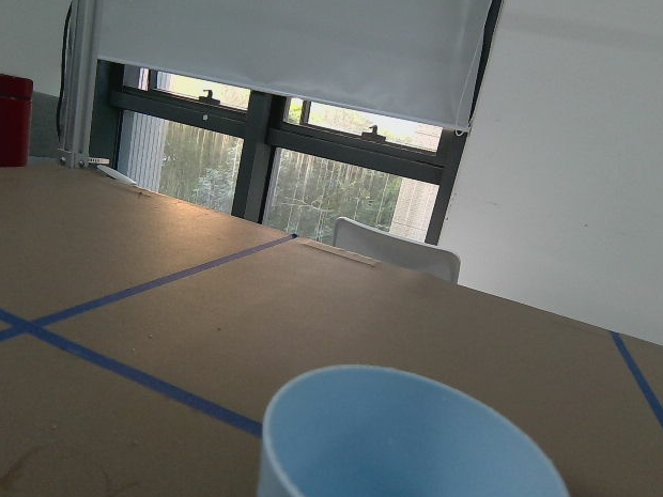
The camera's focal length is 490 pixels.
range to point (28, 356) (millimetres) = 271
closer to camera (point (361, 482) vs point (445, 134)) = point (361, 482)
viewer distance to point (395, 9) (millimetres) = 1829
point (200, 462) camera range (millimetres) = 223
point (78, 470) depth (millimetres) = 203
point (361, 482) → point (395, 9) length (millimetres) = 1939
